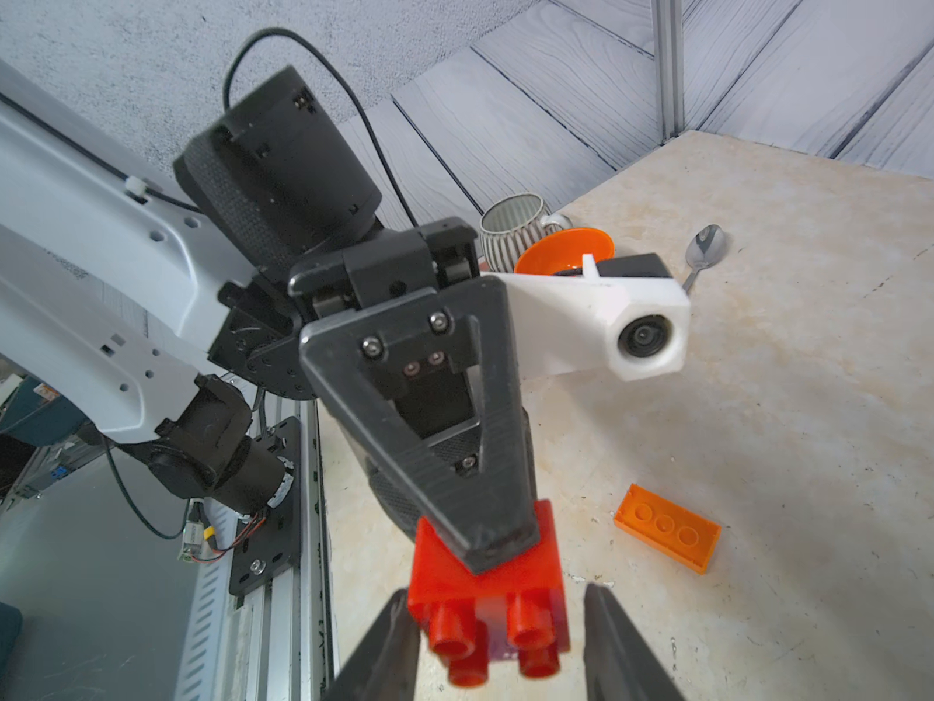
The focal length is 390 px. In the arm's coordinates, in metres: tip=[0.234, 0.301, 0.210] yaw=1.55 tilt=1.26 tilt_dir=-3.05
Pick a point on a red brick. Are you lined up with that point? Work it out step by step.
Red brick: at (487, 582)
Going straight down, the gripper lands at: (505, 596)
Offset right in the image ≈ 0.002 m
Offset up in the image ≈ -0.003 m
Image right, in the arm's axes = (cos(yaw), sin(yaw)) = (cos(1.55), sin(1.55)) = (0.021, 1.000)
Image up, in the arm's axes = (-sin(yaw), cos(yaw)) = (-1.000, 0.021)
Move = offset right × image right + offset up × image up = 0.002 × (0.021, 1.000) + (-0.003) × (-1.000, 0.021) = (0.003, 0.002) m
Goal = tip + move = (0.234, 0.301) + (0.003, 0.002) = (0.237, 0.303) m
Length of the move = √(0.003² + 0.002²) = 0.004 m
Lined up (within 0.02 m)? 0.004 < 0.02, so yes
